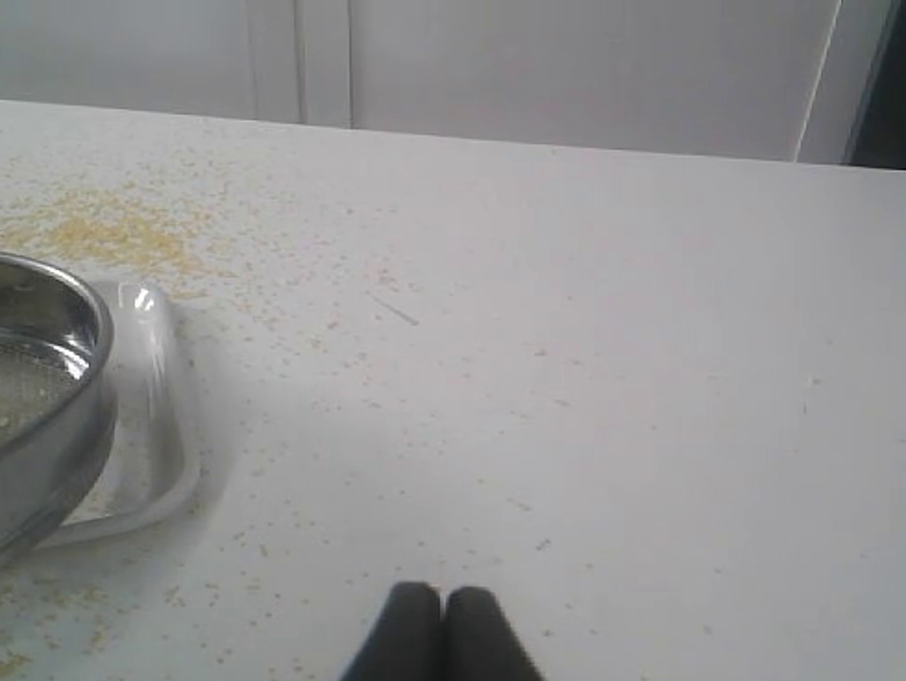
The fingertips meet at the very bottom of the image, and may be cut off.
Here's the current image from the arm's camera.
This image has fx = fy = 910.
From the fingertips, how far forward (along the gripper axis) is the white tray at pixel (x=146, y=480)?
Roughly 0.242 metres
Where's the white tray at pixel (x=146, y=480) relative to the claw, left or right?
Left
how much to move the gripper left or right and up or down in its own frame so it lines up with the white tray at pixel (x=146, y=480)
Left: 0.119 metres, down: 0.089 metres
